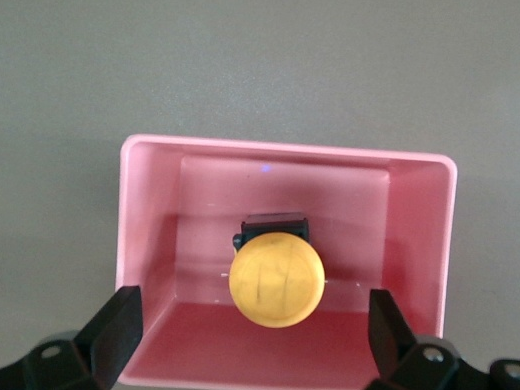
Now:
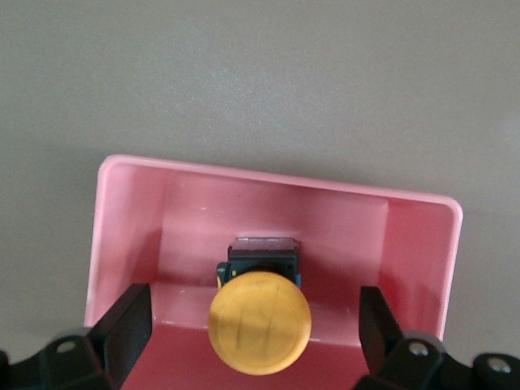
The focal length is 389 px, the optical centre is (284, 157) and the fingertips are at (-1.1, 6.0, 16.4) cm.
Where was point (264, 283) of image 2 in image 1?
[279, 242]
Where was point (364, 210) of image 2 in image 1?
[367, 182]
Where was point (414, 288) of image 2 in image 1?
[417, 250]
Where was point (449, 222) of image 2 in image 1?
[445, 180]
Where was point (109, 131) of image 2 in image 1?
[122, 123]
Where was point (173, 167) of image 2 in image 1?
[188, 144]
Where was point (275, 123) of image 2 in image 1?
[278, 106]
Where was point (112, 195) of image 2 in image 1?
[134, 174]
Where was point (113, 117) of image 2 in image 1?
[125, 109]
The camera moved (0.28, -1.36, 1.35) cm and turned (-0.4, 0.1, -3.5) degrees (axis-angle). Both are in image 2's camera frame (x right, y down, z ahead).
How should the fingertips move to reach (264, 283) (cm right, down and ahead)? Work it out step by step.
Same point in image 1: (279, 242)
Lens distortion: small
Without the rotation = (279, 242) rotated by (0.4, -0.1, 3.5) degrees = (273, 239)
Disparity in y = 239 - 283 = -44 px
Pixels from centre = 239 - 157 = 82 px
Depth = (focal length · move down - pixels from centre · move ahead) / disparity = (389 · (-1.36) - 82 · 1.35) / (-44) = (-529.04 - 110.7) / (-44) = -639.74 / (-44) = 14.5 cm
Right of the camera = (x - centre x) · depth / focal length = (264 - 284) · 14.5 / 389 = -0.7 cm
Down from the camera = (y - centre y) · depth / focal length = (283 - 157) · 14.5 / 389 = 4.7 cm
Offset = (right, down, depth) - fingertips = (-0.7, 4.7, 14.5) - (-1.1, 6.0, 16.4) = (0.4, -1.3, -1.9) cm
Between the fingers? maybe
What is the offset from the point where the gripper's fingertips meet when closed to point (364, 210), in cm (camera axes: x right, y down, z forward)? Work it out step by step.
Same point in image 1: (367, 182)
Lens distortion: small
Without the rotation = (367, 182) rotated by (0.4, -0.1, 3.5) degrees = (365, 184)
Disparity in y = 184 - 210 = -26 px
Pixels from centre = 184 - 157 = 27 px
Depth = (focal length · move down - pixels from centre · move ahead) / disparity = (389 · (-1.36) - 27 · 1.35) / (-26) = (-529.04 - 36.45) / (-26) = -565.49 / (-26) = 21.7 cm
Right of the camera = (x - centre x) · depth / focal length = (364 - 284) · 21.7 / 389 = 4.5 cm
Down from the camera = (y - centre y) · depth / focal length = (210 - 157) · 21.7 / 389 = 3.0 cm
Offset = (right, down, depth) - fingertips = (4.5, 3.0, 21.7) - (-1.1, 6.0, 16.4) = (5.6, -3.0, 5.3) cm
Between the fingers? no
